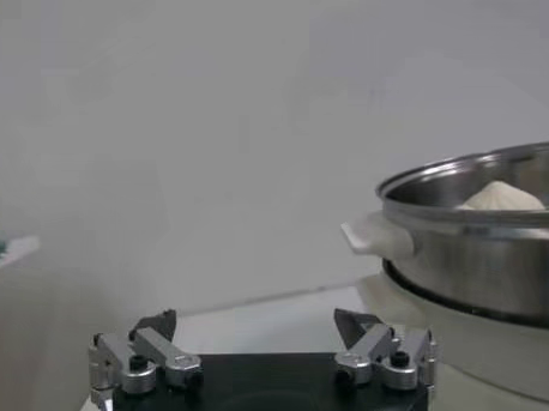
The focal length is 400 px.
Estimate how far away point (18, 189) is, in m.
0.696
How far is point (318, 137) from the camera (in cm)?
65.6
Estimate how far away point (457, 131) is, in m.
0.646
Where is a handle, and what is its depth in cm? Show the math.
Location: (374, 236)
Edge pixels: (353, 249), (405, 229)
Apparent span = √((405 − 353)² + (249 − 229)²) = 56 px
Real span ≈ 4.3 cm
Depth = focal length × real span ÷ apparent span = 400 × 4.3 ÷ 56 = 30.7 cm
